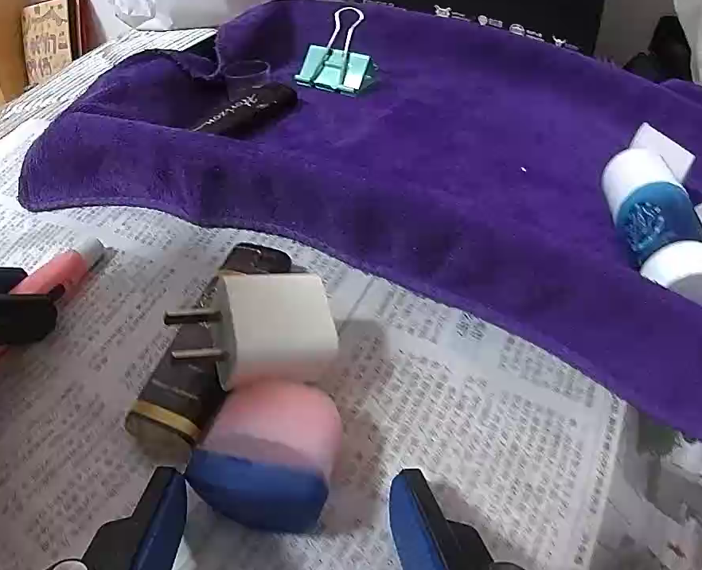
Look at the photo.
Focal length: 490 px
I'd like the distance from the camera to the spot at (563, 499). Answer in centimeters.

12.0 cm.

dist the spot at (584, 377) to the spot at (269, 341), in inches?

4.1 in.

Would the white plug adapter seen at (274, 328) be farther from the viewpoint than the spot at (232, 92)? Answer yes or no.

No.

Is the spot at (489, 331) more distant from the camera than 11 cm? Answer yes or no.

Yes.

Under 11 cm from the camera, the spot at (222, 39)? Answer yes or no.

No.

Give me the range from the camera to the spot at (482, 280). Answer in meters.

0.152 m.

